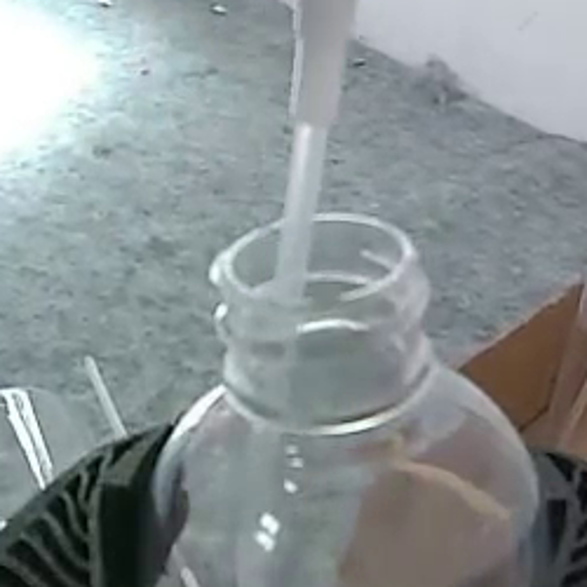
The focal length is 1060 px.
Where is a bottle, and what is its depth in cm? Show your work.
Pixel: (348, 494)
Endpoints: (160, 511), (536, 511)
Apparent size = 536 - 160 = 376 px
Actual size: about 4.0 cm
Distance = focal length * actual size / apparent size = 1060 * 4.0 / 376 = 11.3 cm
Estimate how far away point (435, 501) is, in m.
0.109
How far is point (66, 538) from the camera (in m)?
0.106
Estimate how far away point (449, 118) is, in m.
0.599
